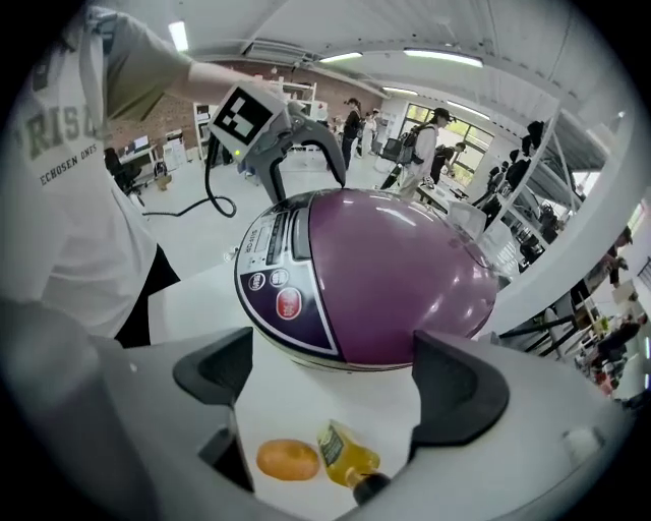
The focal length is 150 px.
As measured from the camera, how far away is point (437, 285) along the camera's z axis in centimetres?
10.2

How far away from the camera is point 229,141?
0.140 metres

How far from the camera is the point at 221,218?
162.5 centimetres

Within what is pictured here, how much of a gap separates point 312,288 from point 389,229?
0.079 meters

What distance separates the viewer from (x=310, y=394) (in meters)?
0.213

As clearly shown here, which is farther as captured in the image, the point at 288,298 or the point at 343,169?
the point at 343,169

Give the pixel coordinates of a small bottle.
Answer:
(346, 452)

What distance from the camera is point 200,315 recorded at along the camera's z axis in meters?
0.268

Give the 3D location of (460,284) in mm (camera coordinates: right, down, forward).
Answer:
(109, 24, 105)

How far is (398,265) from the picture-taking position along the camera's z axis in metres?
0.106

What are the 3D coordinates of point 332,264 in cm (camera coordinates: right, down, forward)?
(0.2, 0.6, 12.2)

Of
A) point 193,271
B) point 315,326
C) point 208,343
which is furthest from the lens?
point 193,271

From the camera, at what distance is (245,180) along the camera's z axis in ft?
7.471

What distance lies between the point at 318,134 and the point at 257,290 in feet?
0.688

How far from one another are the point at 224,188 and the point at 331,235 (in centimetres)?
277.6

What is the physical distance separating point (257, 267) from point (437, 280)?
0.498ft

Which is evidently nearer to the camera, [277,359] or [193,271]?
[277,359]

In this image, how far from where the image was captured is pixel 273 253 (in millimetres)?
138
